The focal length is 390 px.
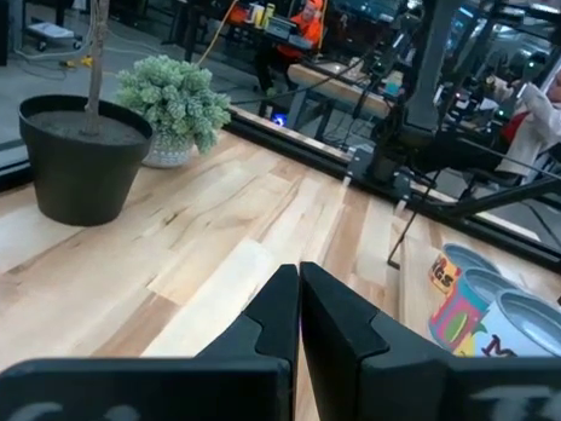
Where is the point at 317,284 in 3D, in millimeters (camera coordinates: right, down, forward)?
(8, 17, 89)

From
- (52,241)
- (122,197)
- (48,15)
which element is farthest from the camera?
(48,15)

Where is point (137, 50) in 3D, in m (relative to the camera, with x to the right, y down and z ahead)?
(-1.475, -1.648, 3.944)

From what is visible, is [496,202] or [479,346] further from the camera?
[496,202]

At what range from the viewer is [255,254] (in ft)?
1.455

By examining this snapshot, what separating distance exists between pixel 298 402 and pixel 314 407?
0.044ft

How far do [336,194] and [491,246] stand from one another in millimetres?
296

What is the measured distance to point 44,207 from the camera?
1.219ft

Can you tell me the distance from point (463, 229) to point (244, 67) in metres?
3.627

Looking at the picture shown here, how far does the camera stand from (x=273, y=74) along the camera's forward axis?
11.569 feet

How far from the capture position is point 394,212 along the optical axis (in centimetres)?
69.5

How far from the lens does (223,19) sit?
3.438 metres

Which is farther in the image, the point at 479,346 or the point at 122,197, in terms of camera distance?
the point at 122,197

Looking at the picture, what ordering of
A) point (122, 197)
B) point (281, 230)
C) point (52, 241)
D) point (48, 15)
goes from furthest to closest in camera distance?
1. point (48, 15)
2. point (281, 230)
3. point (122, 197)
4. point (52, 241)

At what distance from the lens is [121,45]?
3930 mm

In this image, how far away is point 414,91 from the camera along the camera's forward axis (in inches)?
26.14

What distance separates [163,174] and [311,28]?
3109 millimetres

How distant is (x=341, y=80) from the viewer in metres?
1.980

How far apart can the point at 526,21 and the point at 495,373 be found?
0.461 m

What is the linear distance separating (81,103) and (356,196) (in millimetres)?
465

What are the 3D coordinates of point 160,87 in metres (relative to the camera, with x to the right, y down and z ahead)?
(-0.151, -0.154, 0.485)

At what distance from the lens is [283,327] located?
0.223ft

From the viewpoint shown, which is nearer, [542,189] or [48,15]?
[542,189]
